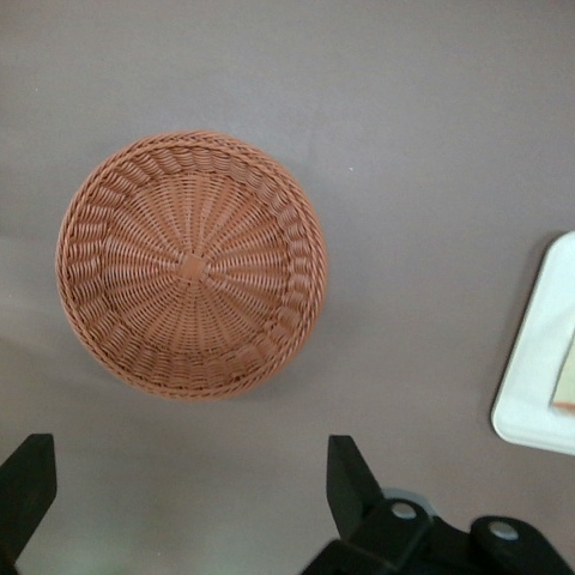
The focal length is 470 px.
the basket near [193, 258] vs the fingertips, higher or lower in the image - higher
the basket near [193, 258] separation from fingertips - 0.389 m
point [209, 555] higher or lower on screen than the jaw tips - lower
